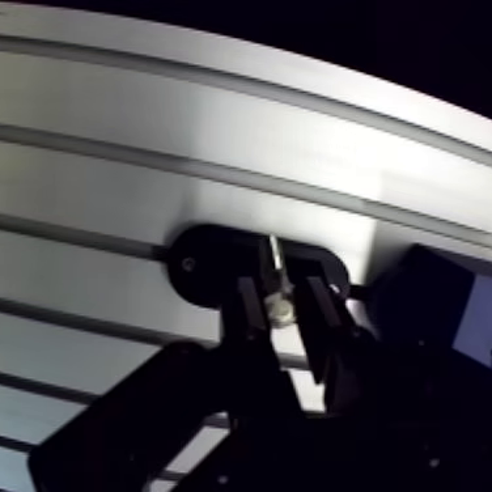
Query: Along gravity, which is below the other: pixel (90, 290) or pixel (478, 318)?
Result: pixel (90, 290)
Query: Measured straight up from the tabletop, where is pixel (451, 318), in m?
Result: 0.061 metres
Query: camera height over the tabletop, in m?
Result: 0.271 metres
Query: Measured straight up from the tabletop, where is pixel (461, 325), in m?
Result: 0.070 metres
